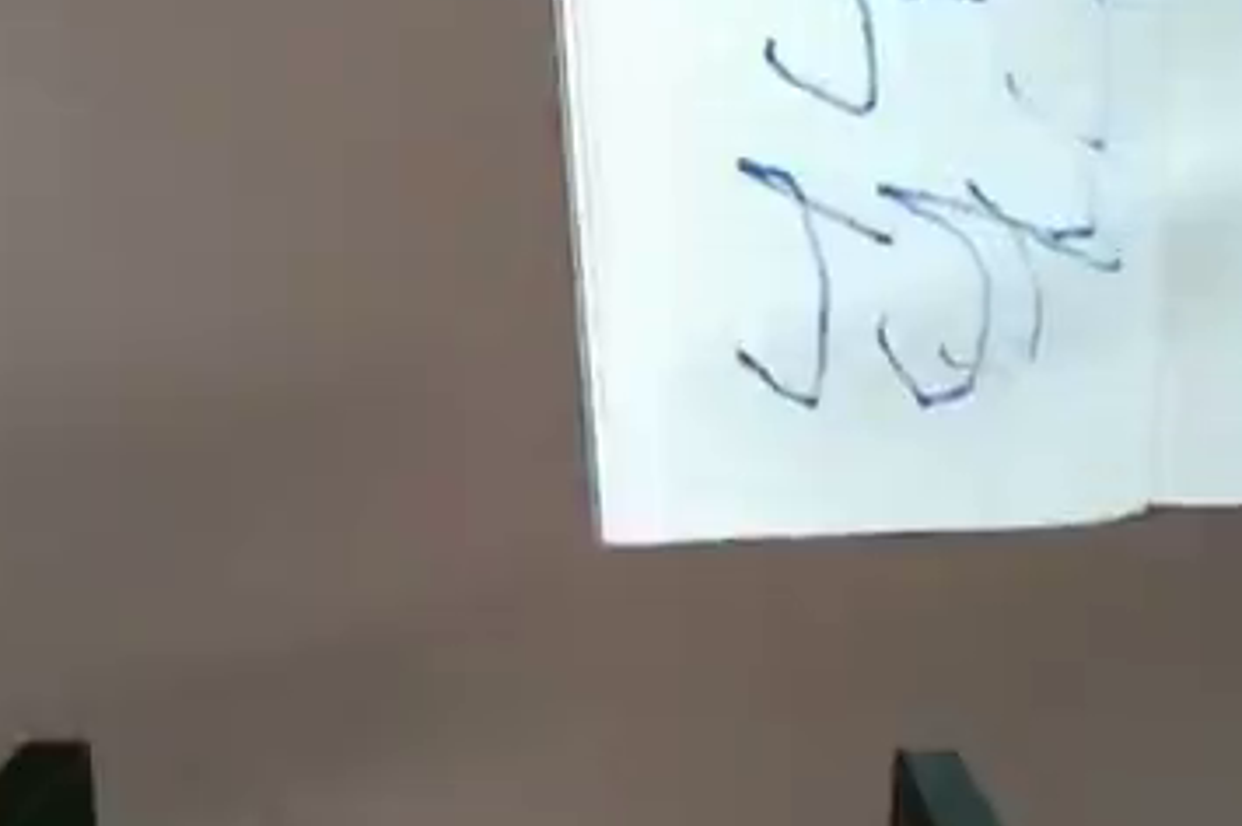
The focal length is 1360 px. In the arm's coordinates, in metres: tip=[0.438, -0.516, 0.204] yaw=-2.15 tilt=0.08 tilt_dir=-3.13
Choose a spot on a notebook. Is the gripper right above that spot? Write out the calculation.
Notebook: pixel (1121, 89)
Where the gripper would land: (520, 370)
Gap right in the image: about 0.150 m
Gap up in the image: about 0.073 m
Image right, in the arm's axes = (cos(yaw), sin(yaw)) = (cos(-2.15), sin(-2.15)) = (-0.547, -0.837)
Image up, in the arm's axes = (-sin(yaw), cos(yaw)) = (0.837, -0.547)
Move = gap right * image right + gap up * image up = 0.150 * (-0.547, -0.837) + 0.073 * (0.837, -0.547) = (-0.021, -0.165) m
Goal = tip + move = (0.438, -0.516) + (-0.021, -0.165) = (0.417, -0.681) m
Distance to move = sqrt((-0.021)^2 + (-0.165)^2) = 0.166 m
Lined up (within 0.02 m)? 0.166 >= 0.02, so no
